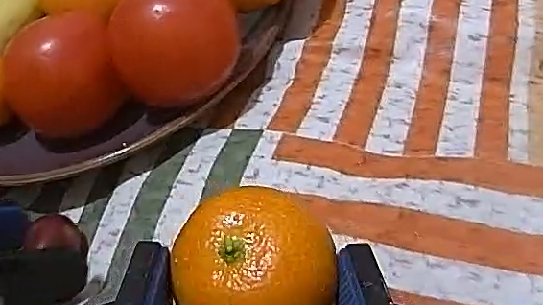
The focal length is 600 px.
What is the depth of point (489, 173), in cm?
17.7
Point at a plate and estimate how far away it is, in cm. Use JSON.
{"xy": [11, 155], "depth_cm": 22.4}
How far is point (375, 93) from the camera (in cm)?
21.3
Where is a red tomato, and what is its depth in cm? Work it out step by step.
Pixel: (171, 26)
Opposite edges: (109, 41), (239, 41)
Size in pixels = 239 - 109 = 130 px
Actual size ≈ 4.4 cm
Depth = focal length · actual size / size in pixels = 600 · 4.4 / 130 = 20.3 cm
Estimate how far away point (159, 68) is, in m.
0.194
